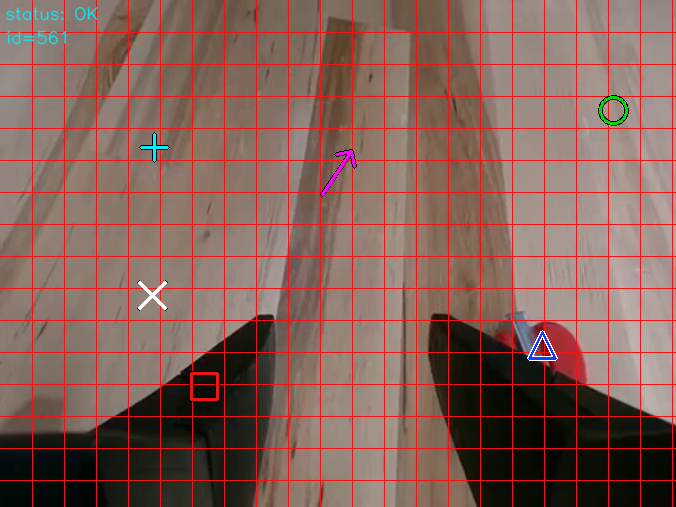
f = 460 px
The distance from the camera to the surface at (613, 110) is 0.240 m.
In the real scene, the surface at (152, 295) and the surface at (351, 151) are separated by 0.101 m, point to point.
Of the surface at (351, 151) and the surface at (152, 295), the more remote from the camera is the surface at (351, 151).
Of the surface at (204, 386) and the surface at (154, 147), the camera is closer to the surface at (204, 386).
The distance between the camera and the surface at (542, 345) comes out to 0.153 m.
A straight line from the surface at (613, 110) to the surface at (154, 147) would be 0.226 m long.
